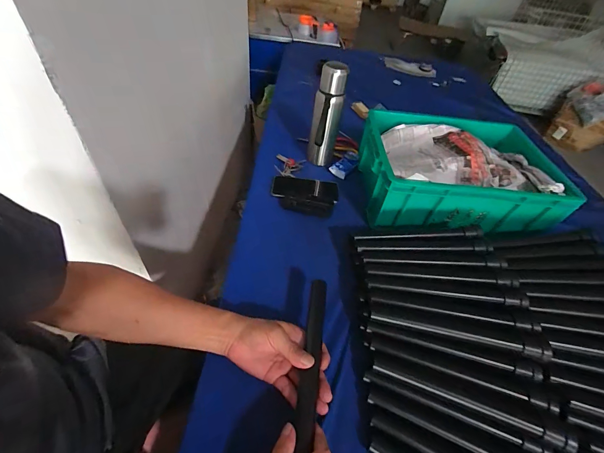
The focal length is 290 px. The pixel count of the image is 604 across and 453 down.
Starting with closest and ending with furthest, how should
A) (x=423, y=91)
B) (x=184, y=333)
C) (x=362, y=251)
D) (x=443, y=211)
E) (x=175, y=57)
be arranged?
(x=184, y=333) → (x=362, y=251) → (x=443, y=211) → (x=175, y=57) → (x=423, y=91)

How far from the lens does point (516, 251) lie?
1.797 feet

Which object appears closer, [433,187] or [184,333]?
[184,333]

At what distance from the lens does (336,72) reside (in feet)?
2.044

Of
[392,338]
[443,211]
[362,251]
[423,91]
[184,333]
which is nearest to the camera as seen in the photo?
[184,333]

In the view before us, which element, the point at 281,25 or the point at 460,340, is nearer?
the point at 460,340

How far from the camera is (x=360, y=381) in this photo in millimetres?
418

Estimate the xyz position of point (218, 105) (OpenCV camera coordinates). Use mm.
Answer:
(-291, -423, 1002)

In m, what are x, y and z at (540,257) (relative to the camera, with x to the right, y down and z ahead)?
(0.447, 0.058, 0.536)

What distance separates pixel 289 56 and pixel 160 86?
0.973 m

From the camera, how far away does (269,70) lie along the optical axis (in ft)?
5.235

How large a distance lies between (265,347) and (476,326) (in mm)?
311

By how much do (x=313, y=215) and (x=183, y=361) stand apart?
377 millimetres

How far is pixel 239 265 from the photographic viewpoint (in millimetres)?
545

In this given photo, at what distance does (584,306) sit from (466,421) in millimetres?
264

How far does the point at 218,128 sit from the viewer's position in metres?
1.044

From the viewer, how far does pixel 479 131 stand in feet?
2.560

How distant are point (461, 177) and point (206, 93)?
76.5 cm

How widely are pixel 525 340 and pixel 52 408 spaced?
0.594 meters

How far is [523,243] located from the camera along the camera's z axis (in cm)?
56.2

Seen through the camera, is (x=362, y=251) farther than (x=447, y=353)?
Yes

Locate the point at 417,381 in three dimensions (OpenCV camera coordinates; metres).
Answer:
(0.160, 0.214, 0.396)

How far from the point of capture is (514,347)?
40.6 cm
